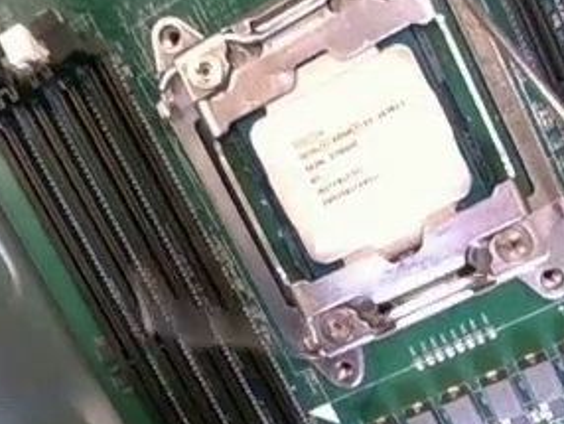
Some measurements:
What's the z-distance of the cpu seen at column 367, row 168 from the camera in centimeters? Digits only.

18.6

Is the point at column 245, row 361 nearer than 50 cm to the camera or not?

Yes

How much distance separates the camera from the metal-framed socket seen at column 519, row 247 in centimeters? Digits only.

18.5

Looking at this photo, what's the depth of the point at column 501, row 109 in centimeters? Digits only.

18.7

The point at column 123, row 233 — depth in centimeters? Digits only.

20.5

